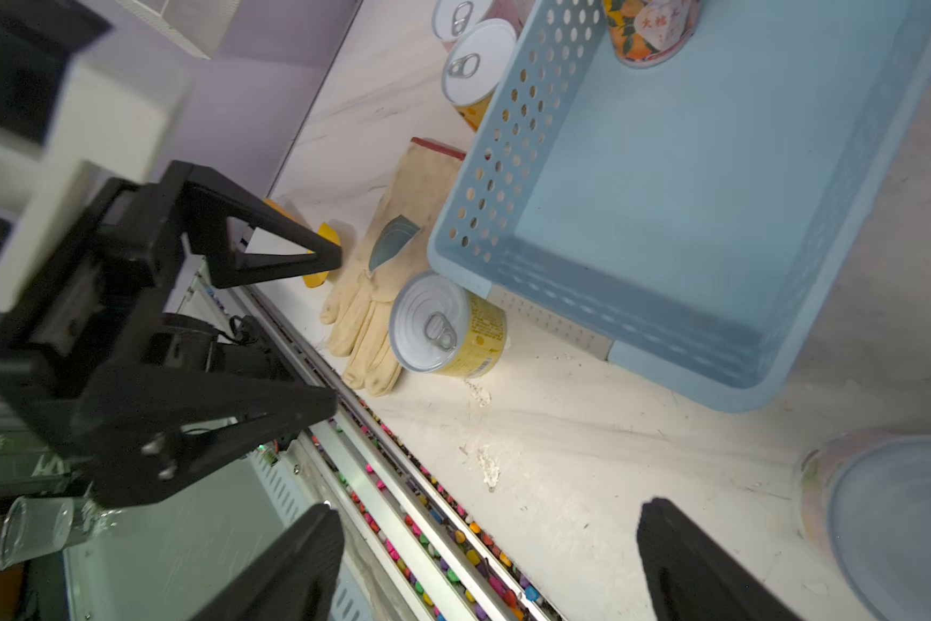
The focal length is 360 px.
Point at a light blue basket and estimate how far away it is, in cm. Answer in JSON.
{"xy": [658, 206], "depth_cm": 26.4}
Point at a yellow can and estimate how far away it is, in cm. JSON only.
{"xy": [447, 329], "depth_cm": 26.4}
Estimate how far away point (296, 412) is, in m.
0.153
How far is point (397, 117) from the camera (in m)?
0.445
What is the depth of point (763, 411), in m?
0.211
